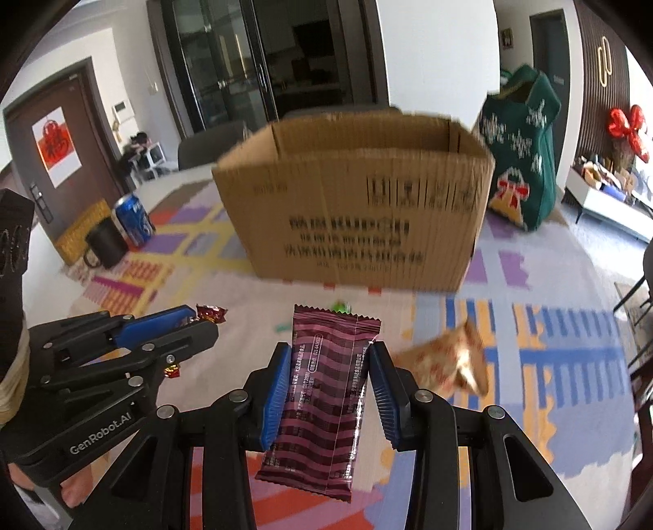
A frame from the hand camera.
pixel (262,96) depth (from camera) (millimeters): 1240
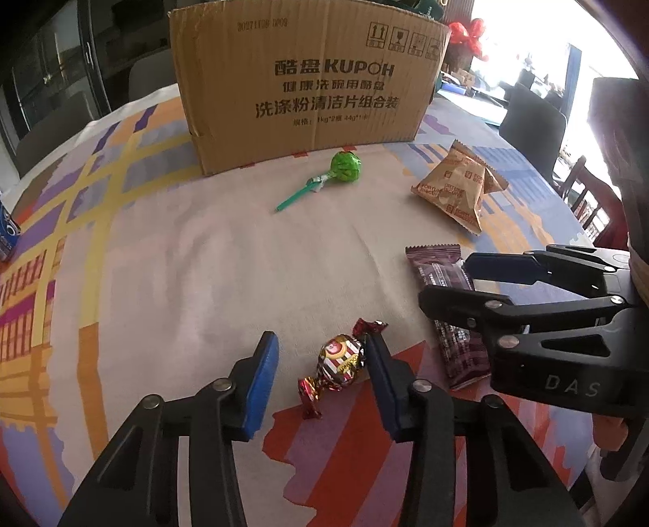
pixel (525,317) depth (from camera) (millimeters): 69
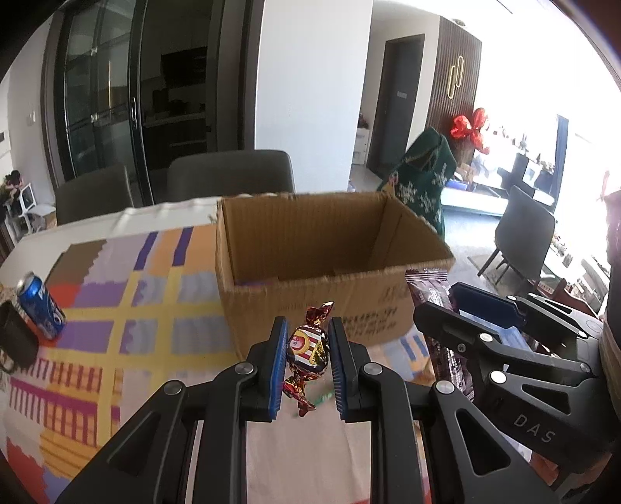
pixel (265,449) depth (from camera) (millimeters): 188
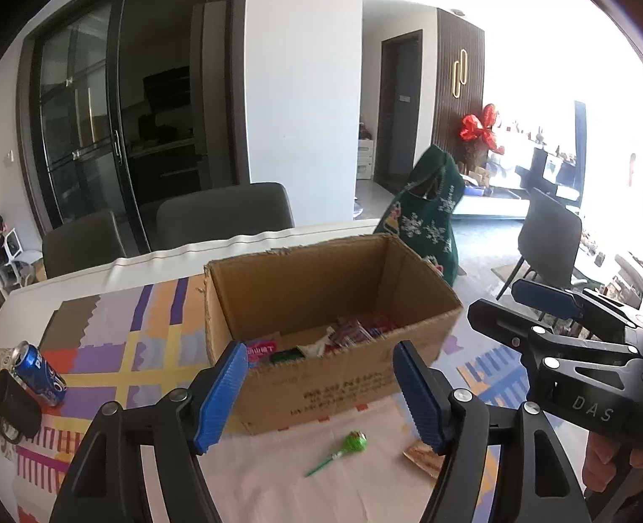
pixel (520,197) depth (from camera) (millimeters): 2386
